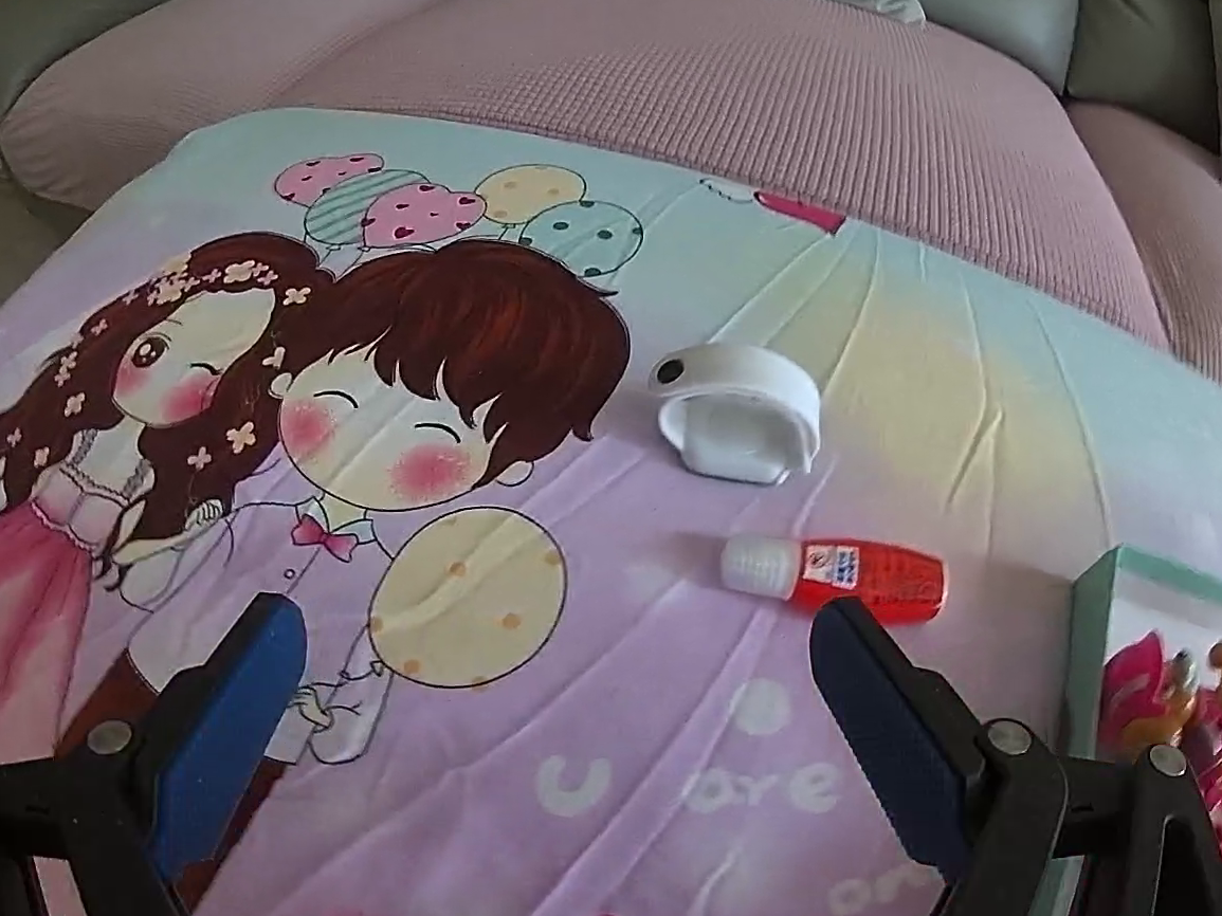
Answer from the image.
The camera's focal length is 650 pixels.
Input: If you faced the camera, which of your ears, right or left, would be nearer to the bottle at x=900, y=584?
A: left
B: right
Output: A: left
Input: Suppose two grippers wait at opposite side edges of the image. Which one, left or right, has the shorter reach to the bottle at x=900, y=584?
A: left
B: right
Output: B: right
